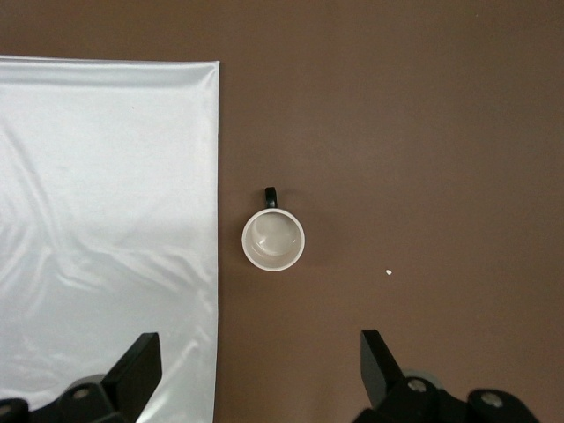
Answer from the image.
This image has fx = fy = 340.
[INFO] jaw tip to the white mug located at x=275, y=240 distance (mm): 442
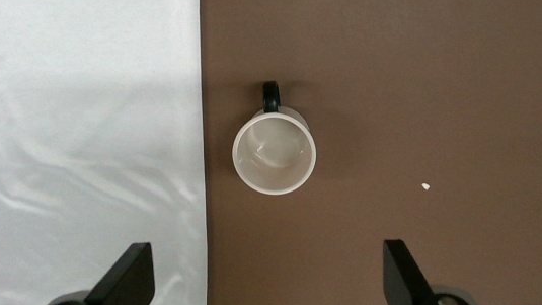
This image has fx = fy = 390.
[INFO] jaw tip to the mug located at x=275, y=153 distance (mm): 374
